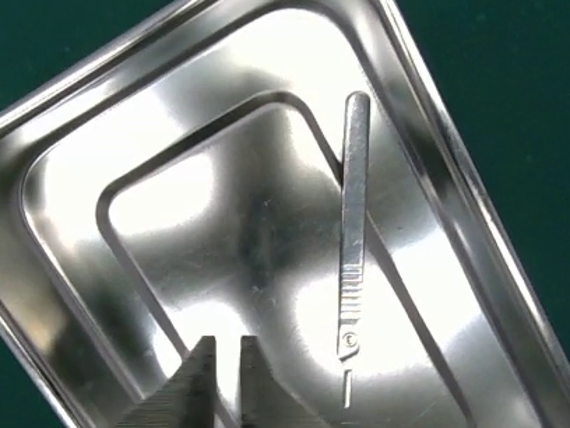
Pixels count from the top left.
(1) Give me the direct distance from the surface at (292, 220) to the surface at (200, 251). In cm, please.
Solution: 3.9 cm
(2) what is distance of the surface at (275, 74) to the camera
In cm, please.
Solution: 20.5 cm
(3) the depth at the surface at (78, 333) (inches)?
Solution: 8.7 in
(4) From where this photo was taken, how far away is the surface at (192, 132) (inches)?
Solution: 8.2 in
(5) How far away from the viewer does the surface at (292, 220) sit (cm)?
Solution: 21.4 cm
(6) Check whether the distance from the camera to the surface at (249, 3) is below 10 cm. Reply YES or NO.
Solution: NO
